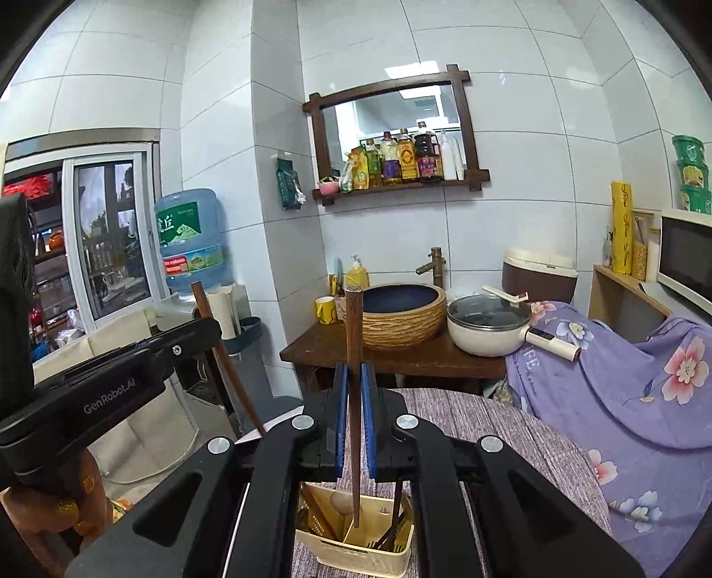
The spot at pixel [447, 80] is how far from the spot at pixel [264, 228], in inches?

Around 37.9 inches, point to point.

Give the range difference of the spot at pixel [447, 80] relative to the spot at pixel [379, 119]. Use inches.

Roughly -8.3 inches.

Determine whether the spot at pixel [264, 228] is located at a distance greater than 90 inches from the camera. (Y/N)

N

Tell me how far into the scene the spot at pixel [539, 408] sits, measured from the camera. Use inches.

Maybe 23.1 inches.

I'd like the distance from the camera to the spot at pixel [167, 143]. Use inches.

Roughly 35.4 inches.

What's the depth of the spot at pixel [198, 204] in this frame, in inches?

About 32.2 inches.

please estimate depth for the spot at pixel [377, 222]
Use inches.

It's about 46.3 inches away.

